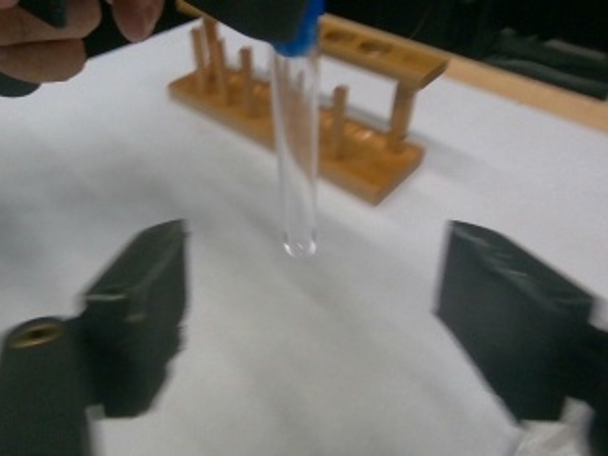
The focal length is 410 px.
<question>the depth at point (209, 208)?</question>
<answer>It's about 29.6 centimeters away.</answer>
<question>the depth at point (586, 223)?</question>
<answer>It's about 29.4 centimeters away.</answer>
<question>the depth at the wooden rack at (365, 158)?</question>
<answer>It's about 31.6 centimeters away.</answer>
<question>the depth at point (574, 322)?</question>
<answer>It's about 6.9 centimeters away.</answer>
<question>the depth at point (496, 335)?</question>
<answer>It's about 8.2 centimeters away.</answer>
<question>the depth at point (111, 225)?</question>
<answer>It's about 28.1 centimeters away.</answer>
